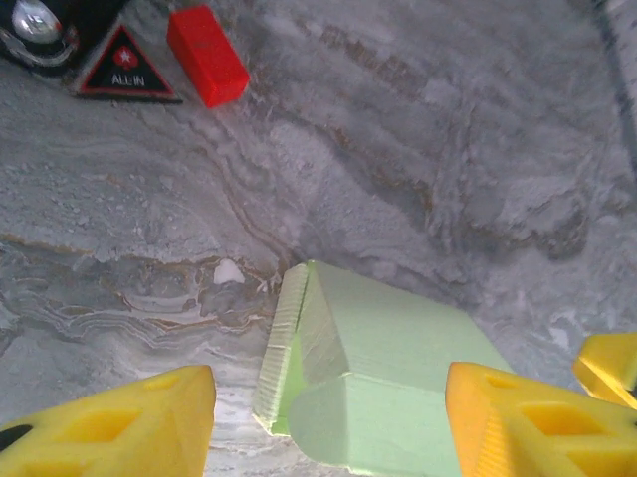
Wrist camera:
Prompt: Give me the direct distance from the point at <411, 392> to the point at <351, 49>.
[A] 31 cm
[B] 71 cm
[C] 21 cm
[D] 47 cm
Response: A

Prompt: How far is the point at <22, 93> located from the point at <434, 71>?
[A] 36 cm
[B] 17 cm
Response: A

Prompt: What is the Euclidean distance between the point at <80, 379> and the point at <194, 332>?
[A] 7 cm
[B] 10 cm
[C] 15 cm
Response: A

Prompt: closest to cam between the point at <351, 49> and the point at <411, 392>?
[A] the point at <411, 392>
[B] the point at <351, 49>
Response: A

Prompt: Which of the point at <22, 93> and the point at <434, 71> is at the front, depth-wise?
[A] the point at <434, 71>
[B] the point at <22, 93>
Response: B

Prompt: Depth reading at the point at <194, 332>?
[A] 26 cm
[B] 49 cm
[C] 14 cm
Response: A

